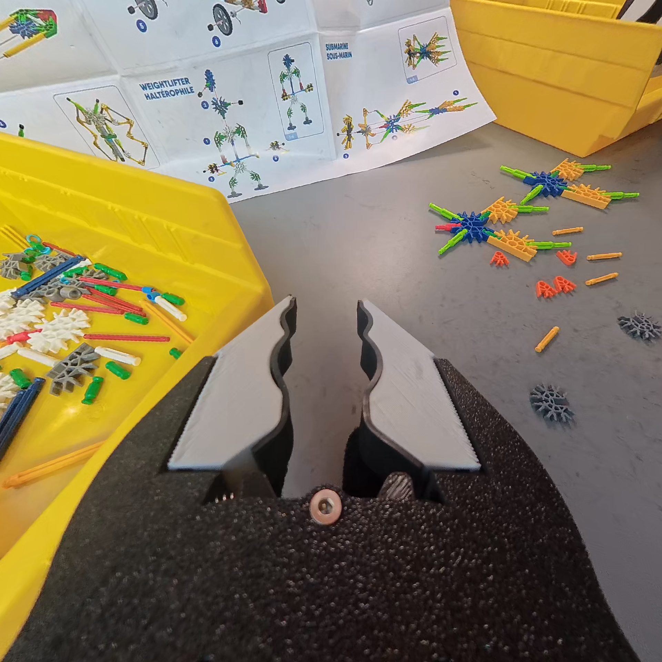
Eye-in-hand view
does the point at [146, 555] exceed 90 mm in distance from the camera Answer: No
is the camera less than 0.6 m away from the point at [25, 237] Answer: Yes
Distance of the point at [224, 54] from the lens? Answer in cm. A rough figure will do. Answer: 26 cm
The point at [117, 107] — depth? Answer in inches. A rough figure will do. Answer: 10 in
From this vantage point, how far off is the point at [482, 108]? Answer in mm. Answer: 328 mm
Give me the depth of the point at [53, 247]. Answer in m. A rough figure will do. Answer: 0.26 m
